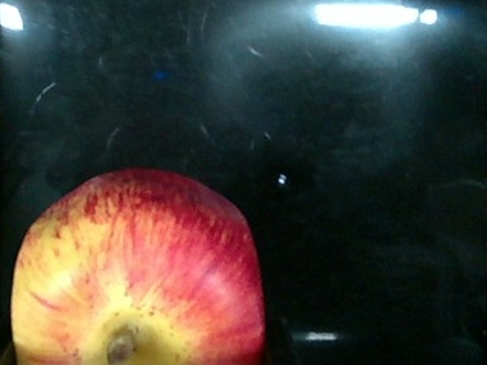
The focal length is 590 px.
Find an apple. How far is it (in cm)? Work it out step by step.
Location: (139, 326)
Edge pixels: (11, 316), (264, 316)
Span in the image = 264 - 11 = 253 px
Actual span: about 5.8 cm
Distance = focal length * actual span / span in the image = 590 * 5.8 / 253 = 13.5 cm
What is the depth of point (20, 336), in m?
0.134
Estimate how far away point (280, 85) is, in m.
0.256
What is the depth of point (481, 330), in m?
0.269
